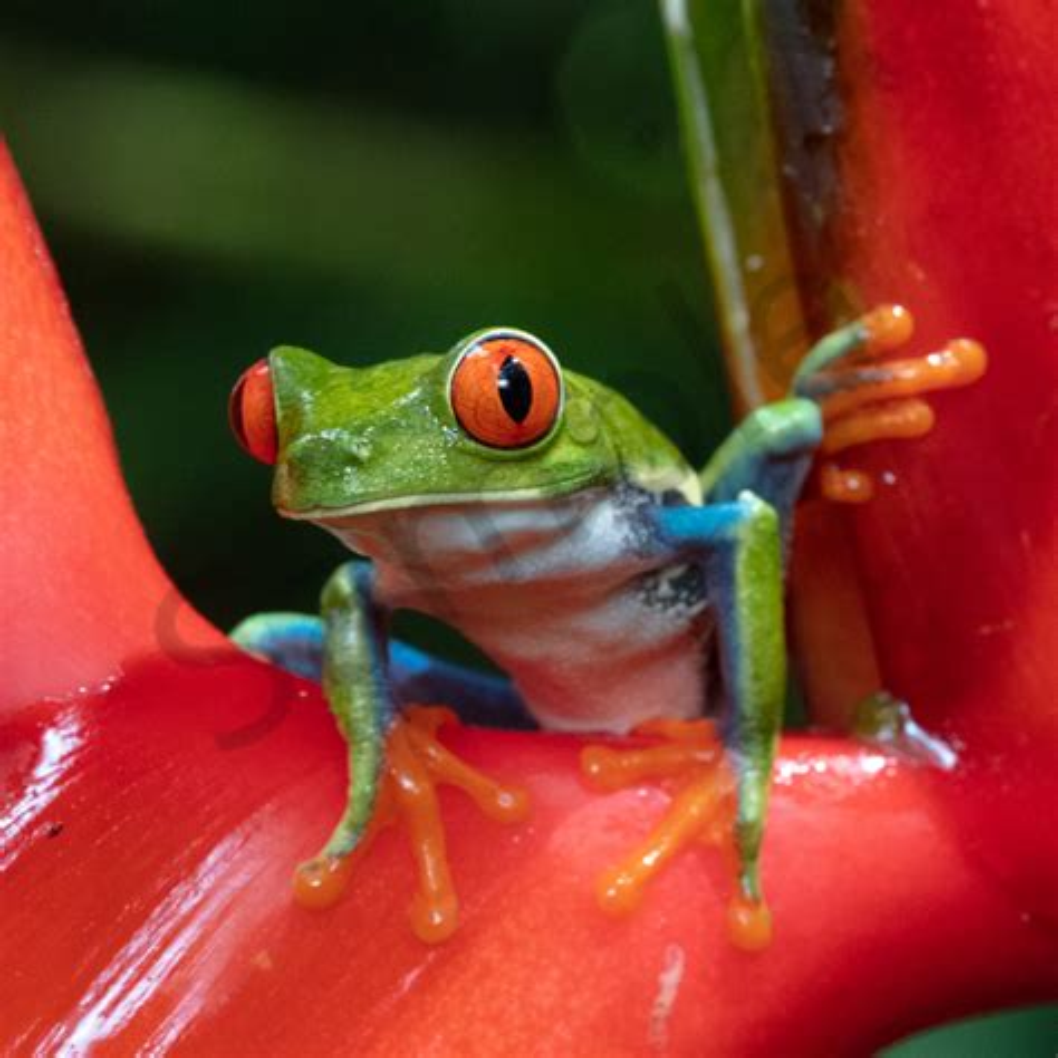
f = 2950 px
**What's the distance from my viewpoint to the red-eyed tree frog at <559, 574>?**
7.7 inches.

